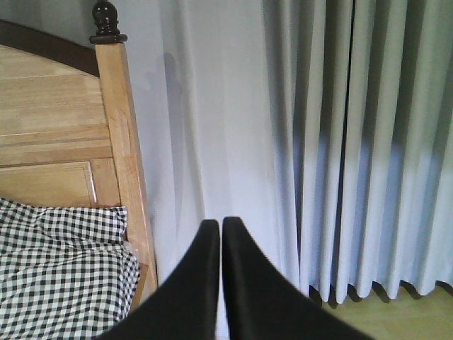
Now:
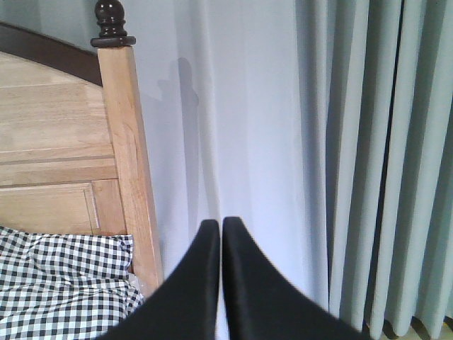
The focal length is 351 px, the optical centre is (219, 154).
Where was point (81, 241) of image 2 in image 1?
[82, 212]
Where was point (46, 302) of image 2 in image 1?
[54, 259]
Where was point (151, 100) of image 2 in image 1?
[140, 90]
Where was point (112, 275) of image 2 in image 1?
[109, 241]
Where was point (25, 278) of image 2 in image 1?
[34, 242]
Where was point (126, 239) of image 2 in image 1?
[120, 209]
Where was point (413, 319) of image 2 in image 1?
[373, 283]
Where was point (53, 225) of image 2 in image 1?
[56, 199]
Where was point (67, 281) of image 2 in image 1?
[70, 245]
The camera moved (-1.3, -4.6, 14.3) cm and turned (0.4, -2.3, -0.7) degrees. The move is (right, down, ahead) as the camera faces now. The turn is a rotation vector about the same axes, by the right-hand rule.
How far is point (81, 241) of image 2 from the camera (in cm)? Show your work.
Same point in image 1: (82, 212)
Lens distortion: small
Corrected for the turn = (82, 212) rotated by (-0.4, 2.3, 0.7) degrees = (97, 212)
Shift in y = 212 - 241 = -29 px
Pixels from centre = 212 - 154 = 58 px
Depth = (focal length * move down - pixels from centre * move ahead) / shift = (351 * (-4.6) - 58 * 14.3) / (-29) = (-1614.6 - 829.4) / (-29) = -2444 / (-29) = 84.3 cm
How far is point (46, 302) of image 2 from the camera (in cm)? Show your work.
Same point in image 1: (54, 259)
Lens distortion: small
Corrected for the turn = (54, 259) rotated by (-0.4, 2.3, 0.7) degrees = (69, 258)
Shift in y = 258 - 302 = -44 px
Pixels from centre = 258 - 154 = 104 px
Depth = (focal length * move down - pixels from centre * move ahead) / shift = (351 * (-4.6) - 104 * 14.3) / (-44) = (-1614.6 - 1487.2) / (-44) = -3101.8 / (-44) = 70.5 cm
